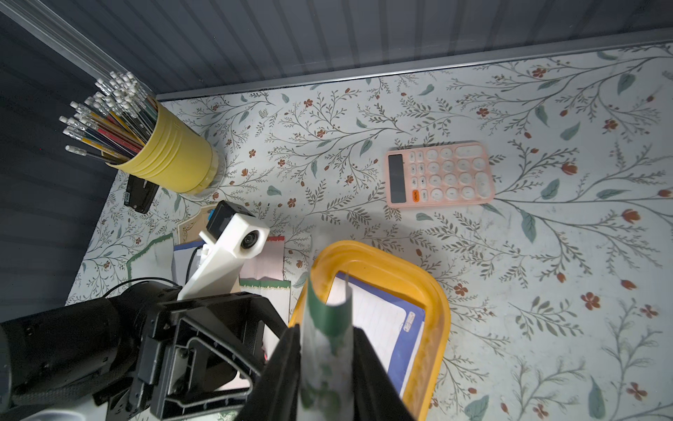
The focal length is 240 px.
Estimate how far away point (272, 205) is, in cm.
42.5
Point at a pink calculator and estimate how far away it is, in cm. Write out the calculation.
Pixel: (433, 176)
Edge pixels: (436, 146), (441, 205)
Apparent span = √((441 - 436)² + (205 - 146)²) = 59 px
Real span ≈ 8.5 cm
Distance = focal length × real span / apparent span = 240 × 8.5 / 59 = 34.6 cm
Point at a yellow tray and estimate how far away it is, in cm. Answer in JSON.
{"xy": [375, 266], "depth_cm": 33.5}
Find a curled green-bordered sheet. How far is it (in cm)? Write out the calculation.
Pixel: (326, 388)
Edge pixels: (301, 350), (352, 352)
Apparent span = √((352 - 301)² + (352 - 350)²) = 51 px
Real span ≈ 1.6 cm
Distance = focal length × real span / apparent span = 240 × 1.6 / 51 = 7.5 cm
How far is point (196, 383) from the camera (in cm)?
16.5
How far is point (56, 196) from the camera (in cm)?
50.3
